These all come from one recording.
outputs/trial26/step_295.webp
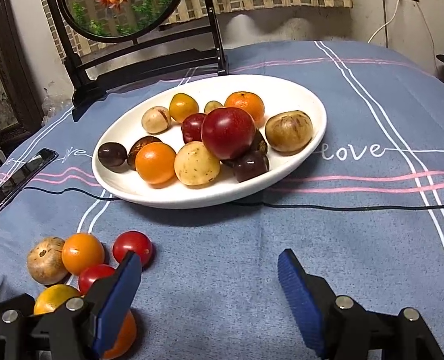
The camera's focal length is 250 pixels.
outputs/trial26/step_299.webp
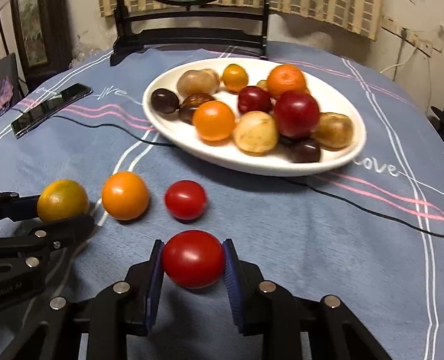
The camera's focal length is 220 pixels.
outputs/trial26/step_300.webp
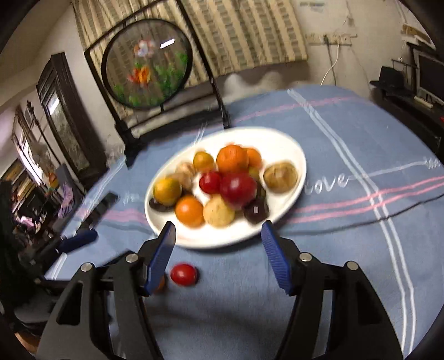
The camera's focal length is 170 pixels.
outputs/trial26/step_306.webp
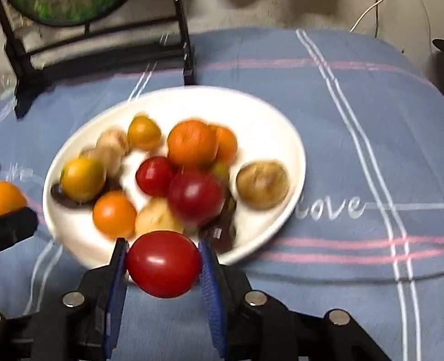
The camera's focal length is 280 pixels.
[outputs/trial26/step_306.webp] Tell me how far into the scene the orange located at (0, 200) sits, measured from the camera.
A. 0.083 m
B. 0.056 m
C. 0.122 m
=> C.
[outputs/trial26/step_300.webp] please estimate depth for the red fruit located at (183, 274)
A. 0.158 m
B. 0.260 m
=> A.
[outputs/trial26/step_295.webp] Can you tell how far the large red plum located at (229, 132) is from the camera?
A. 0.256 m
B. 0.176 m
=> B.
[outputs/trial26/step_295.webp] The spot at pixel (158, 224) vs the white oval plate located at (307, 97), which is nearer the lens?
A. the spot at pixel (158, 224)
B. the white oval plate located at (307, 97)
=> A.
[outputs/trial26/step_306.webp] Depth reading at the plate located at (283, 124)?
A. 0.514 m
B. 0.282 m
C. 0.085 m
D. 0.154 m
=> B.
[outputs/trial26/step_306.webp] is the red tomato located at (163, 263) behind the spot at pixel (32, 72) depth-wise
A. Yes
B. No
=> B.
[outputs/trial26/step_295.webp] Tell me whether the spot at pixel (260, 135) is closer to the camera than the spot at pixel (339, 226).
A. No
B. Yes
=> A.
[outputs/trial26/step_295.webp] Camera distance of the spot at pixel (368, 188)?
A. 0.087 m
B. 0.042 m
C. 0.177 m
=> C.
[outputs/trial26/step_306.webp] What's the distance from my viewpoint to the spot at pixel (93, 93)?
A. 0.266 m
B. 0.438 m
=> B.
